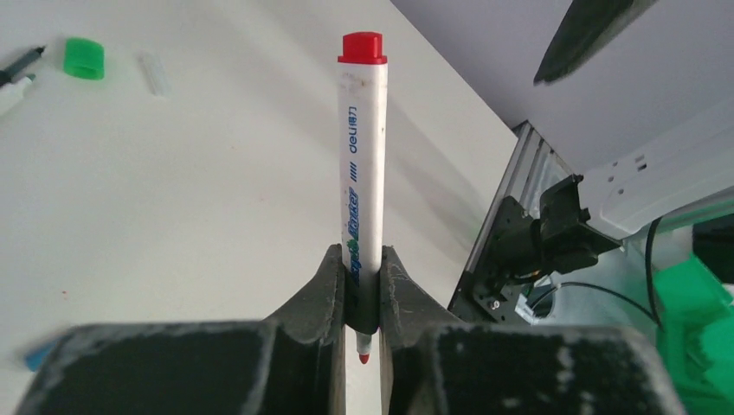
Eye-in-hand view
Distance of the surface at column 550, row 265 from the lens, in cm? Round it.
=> The distance between the lens and the surface at column 550, row 265 is 43 cm.
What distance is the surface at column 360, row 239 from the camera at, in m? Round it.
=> The camera sees the surface at column 360, row 239 at a depth of 0.11 m.
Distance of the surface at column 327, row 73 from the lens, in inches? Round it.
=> From the viewpoint of this photo, the surface at column 327, row 73 is 18 in away.
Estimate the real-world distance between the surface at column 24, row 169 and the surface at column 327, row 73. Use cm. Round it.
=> Going straight from the surface at column 24, row 169 to the surface at column 327, row 73 covers 31 cm.
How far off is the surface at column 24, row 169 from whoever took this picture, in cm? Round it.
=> Seen from the camera, the surface at column 24, row 169 lies at a depth of 27 cm.
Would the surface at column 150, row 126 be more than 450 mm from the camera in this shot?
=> No.
